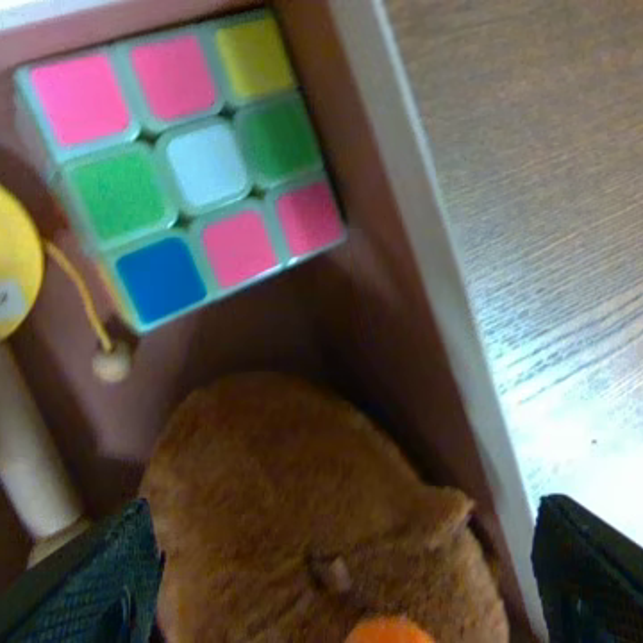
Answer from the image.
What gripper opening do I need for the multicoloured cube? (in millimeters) The multicoloured cube is roughly 56 mm across.
